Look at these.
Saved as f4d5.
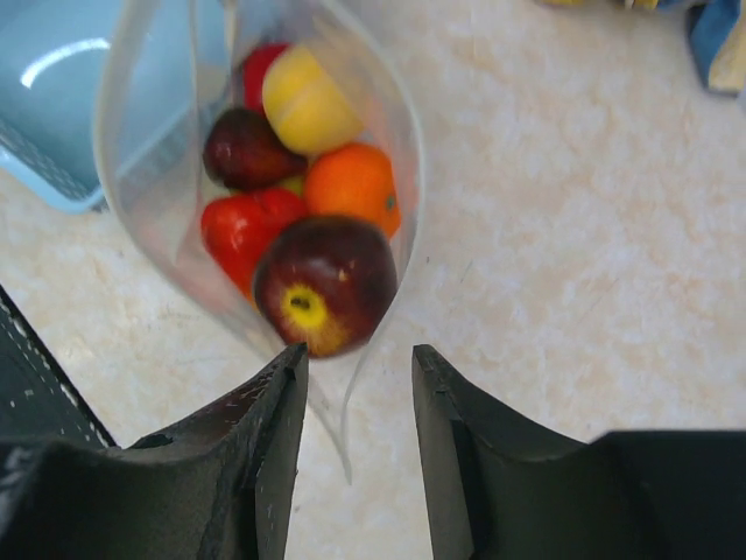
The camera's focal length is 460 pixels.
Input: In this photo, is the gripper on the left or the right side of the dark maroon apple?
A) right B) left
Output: A
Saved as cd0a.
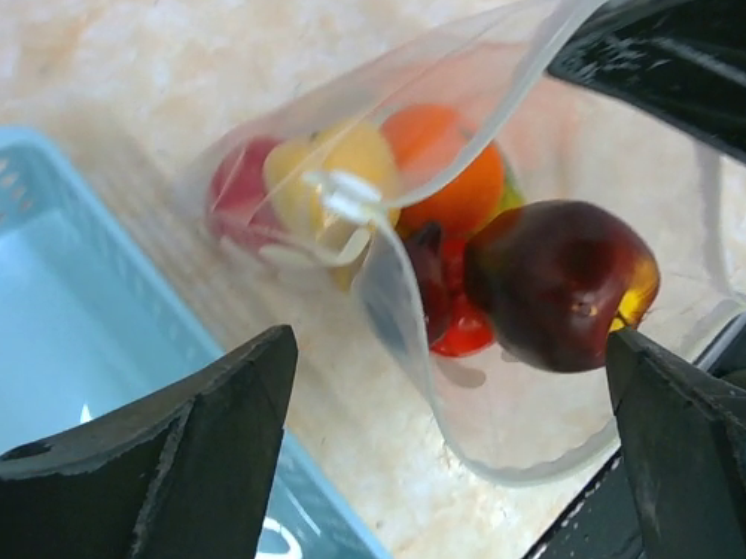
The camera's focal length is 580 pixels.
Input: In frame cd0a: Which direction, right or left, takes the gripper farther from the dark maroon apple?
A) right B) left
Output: B
